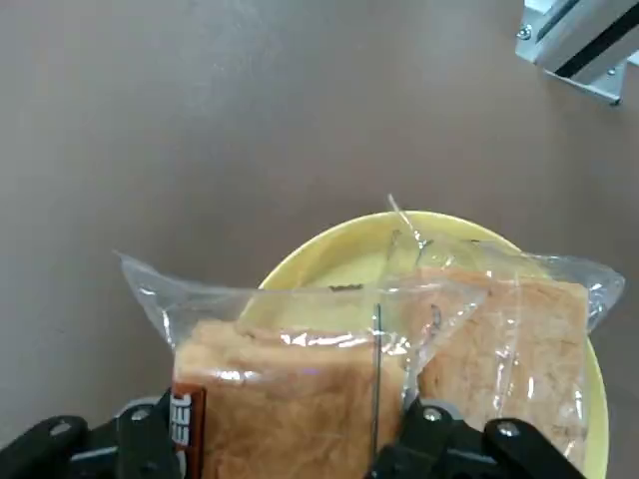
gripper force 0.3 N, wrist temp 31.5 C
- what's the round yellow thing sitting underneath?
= the bagged bread on the right
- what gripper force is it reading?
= The gripper force is 0.3 N.
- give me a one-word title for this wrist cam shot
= Bread
- Check whether the surface at [546, 106] lies at a greater depth than the yellow plate at [330, 269]. Reply YES or NO.
= YES.
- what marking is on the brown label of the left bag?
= white lettering
